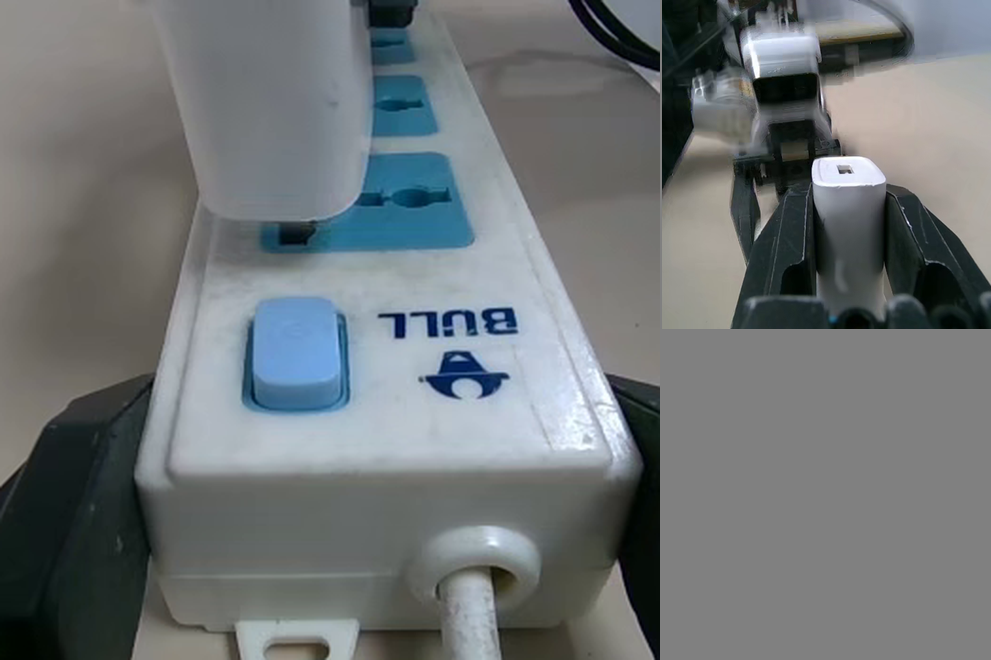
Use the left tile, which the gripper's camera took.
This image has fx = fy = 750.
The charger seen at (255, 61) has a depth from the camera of 8 cm.
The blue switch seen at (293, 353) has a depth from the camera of 9 cm.
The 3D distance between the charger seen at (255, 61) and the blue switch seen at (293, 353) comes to 3 cm.
